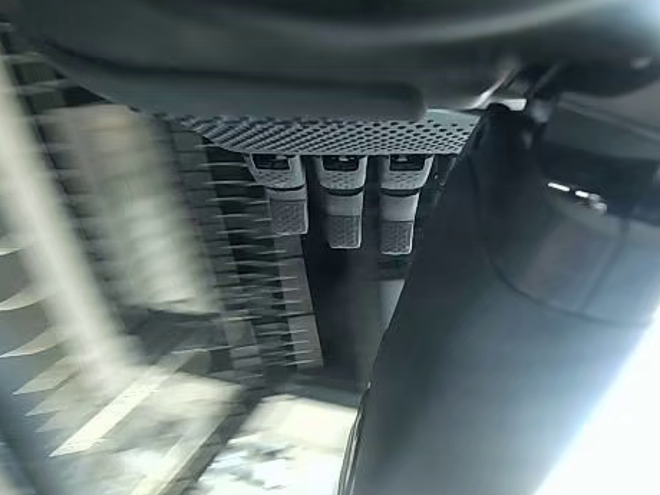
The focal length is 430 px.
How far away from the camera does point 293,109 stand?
0.06m

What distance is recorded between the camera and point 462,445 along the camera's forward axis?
0.246 ft

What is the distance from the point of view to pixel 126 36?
55 mm

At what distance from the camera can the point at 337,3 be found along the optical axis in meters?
0.05

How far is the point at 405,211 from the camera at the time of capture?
0.550 feet

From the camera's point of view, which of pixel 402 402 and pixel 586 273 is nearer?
pixel 586 273

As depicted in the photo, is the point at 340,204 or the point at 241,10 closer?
the point at 241,10

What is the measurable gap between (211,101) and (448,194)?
37 mm

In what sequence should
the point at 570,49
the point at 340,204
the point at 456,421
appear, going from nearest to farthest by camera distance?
the point at 570,49, the point at 456,421, the point at 340,204

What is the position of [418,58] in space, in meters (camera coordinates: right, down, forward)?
(0.011, -0.023, 0.051)

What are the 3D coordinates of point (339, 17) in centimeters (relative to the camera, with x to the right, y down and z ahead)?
(0.1, -2.6, 4.9)

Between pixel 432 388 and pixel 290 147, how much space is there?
0.214ft

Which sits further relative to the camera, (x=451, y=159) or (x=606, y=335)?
(x=451, y=159)

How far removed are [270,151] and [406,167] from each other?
48 millimetres

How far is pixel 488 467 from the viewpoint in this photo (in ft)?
0.25

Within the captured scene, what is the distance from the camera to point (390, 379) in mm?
79

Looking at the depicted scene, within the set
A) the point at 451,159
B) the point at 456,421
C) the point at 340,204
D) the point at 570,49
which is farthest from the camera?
the point at 340,204

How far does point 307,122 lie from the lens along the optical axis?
0.09 m

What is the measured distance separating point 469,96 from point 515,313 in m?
0.03

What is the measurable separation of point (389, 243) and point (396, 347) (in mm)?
111

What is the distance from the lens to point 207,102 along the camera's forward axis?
2.49 inches

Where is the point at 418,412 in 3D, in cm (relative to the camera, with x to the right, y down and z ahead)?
(1.5, 2.9, 7.5)
